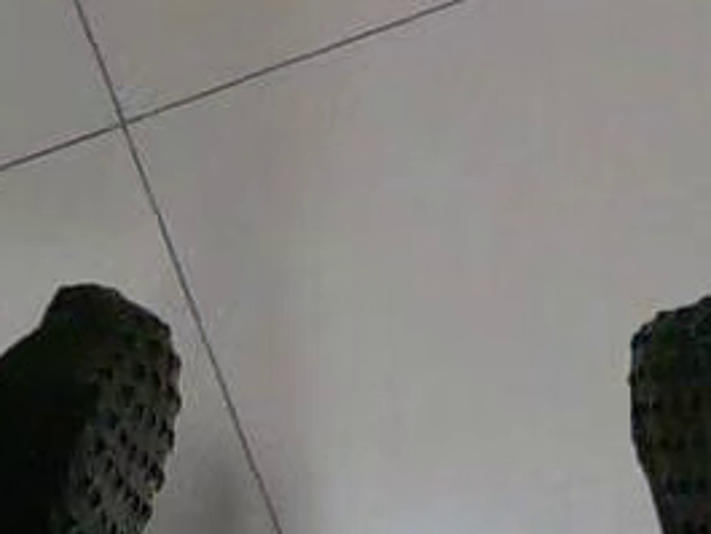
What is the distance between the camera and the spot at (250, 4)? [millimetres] 822 millimetres
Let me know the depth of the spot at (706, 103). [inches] 32.0 inches
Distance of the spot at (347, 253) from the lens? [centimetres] 76.6 centimetres
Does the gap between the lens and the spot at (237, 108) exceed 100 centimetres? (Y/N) N
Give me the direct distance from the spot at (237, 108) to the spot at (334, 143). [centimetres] 7.6 centimetres
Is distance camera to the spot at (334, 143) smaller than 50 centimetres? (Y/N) N
